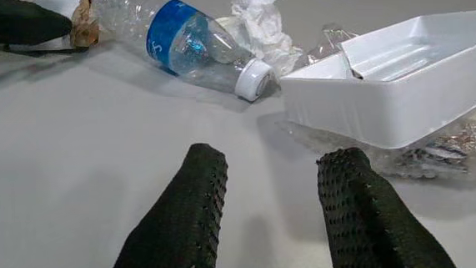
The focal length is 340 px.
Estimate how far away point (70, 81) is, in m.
0.248
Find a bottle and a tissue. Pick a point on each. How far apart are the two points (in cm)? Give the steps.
Bottle: pixel (185, 40), depth: about 24.4 cm
Tissue: pixel (255, 24), depth: about 24.5 cm
Offset in the image plane: about 5.2 cm
Depth offset = 24.5 - 24.4 = 0.1 cm
Total distance = sqrt(offset in the image plane^2 + depth offset^2) = sqrt(5.2^2 + 0.1^2) = 5.2 cm
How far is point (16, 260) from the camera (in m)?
0.137
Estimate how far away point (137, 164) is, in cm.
18.8
